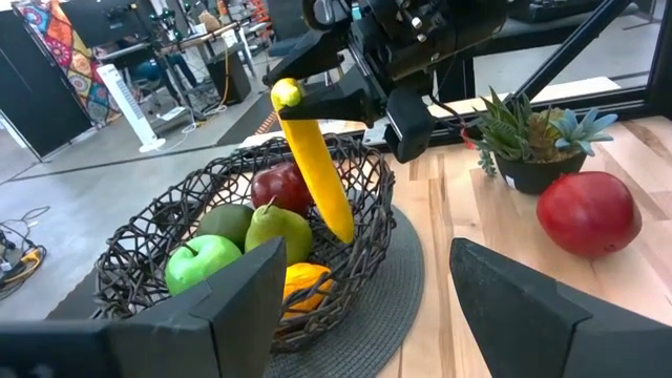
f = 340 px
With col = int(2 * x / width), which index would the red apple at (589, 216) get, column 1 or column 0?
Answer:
Column 1
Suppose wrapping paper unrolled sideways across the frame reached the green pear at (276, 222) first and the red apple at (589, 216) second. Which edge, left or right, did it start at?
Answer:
Left
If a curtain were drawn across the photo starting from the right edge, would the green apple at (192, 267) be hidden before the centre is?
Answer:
No
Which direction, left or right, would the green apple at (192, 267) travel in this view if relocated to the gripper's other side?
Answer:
Right
